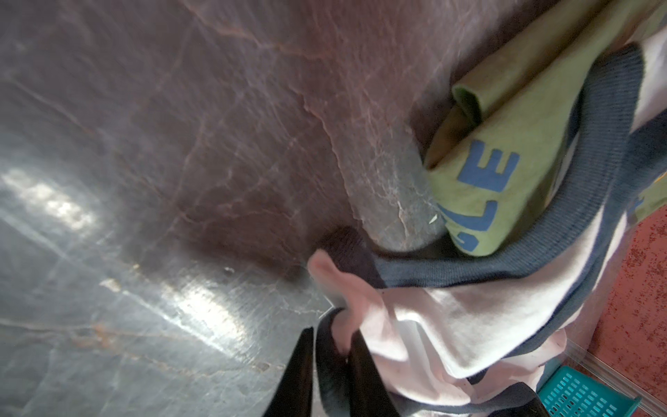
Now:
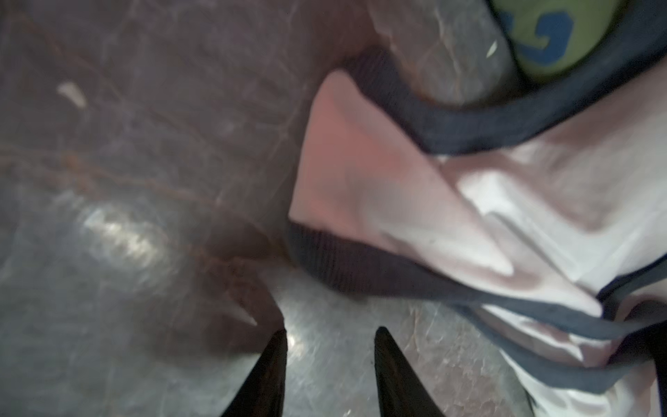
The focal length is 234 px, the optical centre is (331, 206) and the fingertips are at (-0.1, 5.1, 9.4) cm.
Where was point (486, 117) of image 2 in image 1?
[420, 267]
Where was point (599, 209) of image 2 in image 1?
[469, 354]
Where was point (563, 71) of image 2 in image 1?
[471, 257]
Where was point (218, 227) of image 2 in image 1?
[209, 354]
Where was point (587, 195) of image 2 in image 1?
[465, 342]
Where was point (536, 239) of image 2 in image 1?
[436, 349]
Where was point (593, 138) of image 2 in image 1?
[476, 309]
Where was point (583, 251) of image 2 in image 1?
[457, 374]
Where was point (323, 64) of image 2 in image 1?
[311, 243]
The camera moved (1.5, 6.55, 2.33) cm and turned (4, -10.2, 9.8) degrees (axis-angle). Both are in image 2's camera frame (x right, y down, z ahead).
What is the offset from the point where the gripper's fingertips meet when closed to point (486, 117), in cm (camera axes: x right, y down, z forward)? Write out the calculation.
Same point in image 1: (420, 267)
Lens distortion: small, but non-square pixels can throw off triangulation
Depth by eye: about 9.8 cm
Right of the camera: about 6.5 cm
Down from the camera: about -3.5 cm
Offset = (right, down, depth) - fingertips = (6.5, -3.5, 9.8) - (-0.1, 5.1, 9.4) = (6.6, -8.6, 0.4) cm
Would the fingertips close on that exact spot? no
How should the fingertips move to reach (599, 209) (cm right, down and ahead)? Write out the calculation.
Same point in image 1: (469, 354)
Lens distortion: small, but non-square pixels can throw off triangulation
Depth by eye: about 8.5 cm
Right of the camera = (x - centre x) * depth / focal length = (599 - 331) * 8.5 / 234 = 9.7 cm
Down from the camera = (y - centre y) * depth / focal length = (209 - 206) * 8.5 / 234 = 0.1 cm
Offset = (right, down, depth) - fingertips = (9.7, 0.1, 8.5) - (-0.1, 5.1, 9.4) = (9.8, -5.0, -0.9) cm
Would the fingertips close on that exact spot? no
